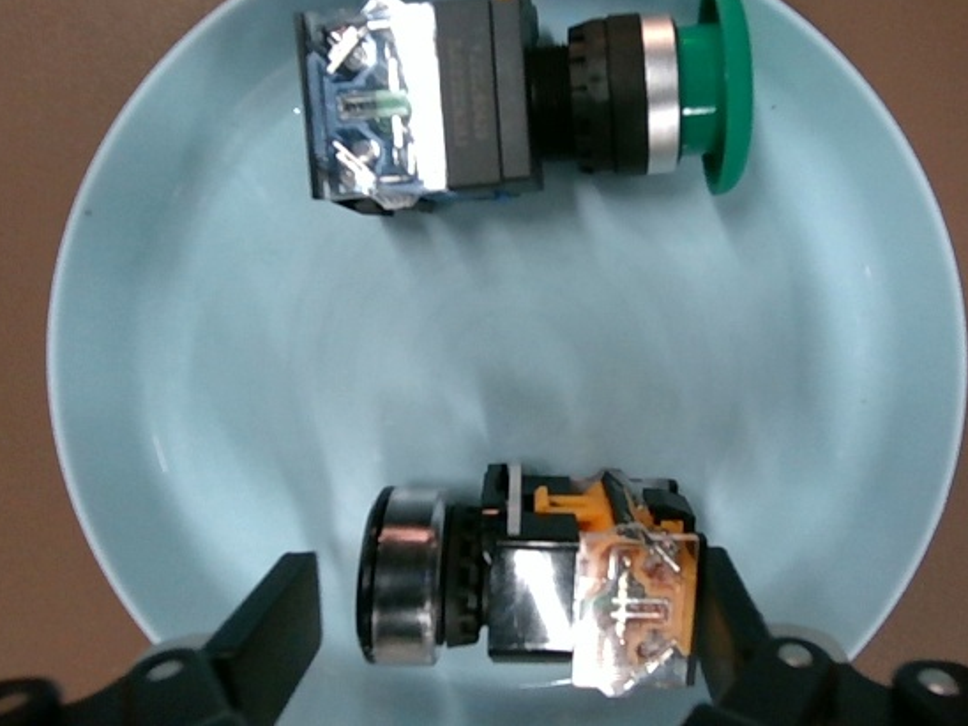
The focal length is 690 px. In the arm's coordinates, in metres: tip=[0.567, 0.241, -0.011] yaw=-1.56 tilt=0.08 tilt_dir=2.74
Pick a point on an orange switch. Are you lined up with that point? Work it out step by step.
Orange switch: pixel (530, 587)
Going straight down, the gripper lands at: (508, 568)
Error right in the image: about 0.007 m
Error up in the image: about 0.013 m (as if seen from straight overhead; perspective puts the point's pixel below the landing spot)
Image right, in the arm's axes = (cos(yaw), sin(yaw)) = (cos(-1.56), sin(-1.56)) = (0.011, -1.000)
Image up, in the arm's axes = (-sin(yaw), cos(yaw)) = (1.000, 0.011)
Move = error right * image right + error up * image up = 0.007 * (0.011, -1.000) + 0.013 * (1.000, 0.011) = (0.013, -0.007) m
New position = tip + move = (0.567, 0.241) + (0.013, -0.007) = (0.580, 0.234) m
Length of the move = sqrt(0.013^2 + (-0.007)^2) = 0.015 m
Lined up (within 0.02 m)? 0.015 < 0.02, so yes
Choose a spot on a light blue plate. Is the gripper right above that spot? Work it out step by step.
Light blue plate: pixel (195, 357)
Going straight down, the gripper lands at: (508, 568)
Error right in the image: about -0.069 m
Error up in the image: about 0.054 m
Image right, in the arm's axes = (cos(yaw), sin(yaw)) = (cos(-1.56), sin(-1.56)) = (0.011, -1.000)
Image up, in the arm's axes = (-sin(yaw), cos(yaw)) = (1.000, 0.011)
Move = error right * image right + error up * image up = -0.069 * (0.011, -1.000) + 0.054 * (1.000, 0.011) = (0.053, 0.070) m
New position = tip + move = (0.567, 0.241) + (0.053, 0.070) = (0.620, 0.311) m
Length of the move = sqrt(0.053^2 + 0.070^2) = 0.088 m
Lined up (within 0.02 m)? 0.088 >= 0.02, so no
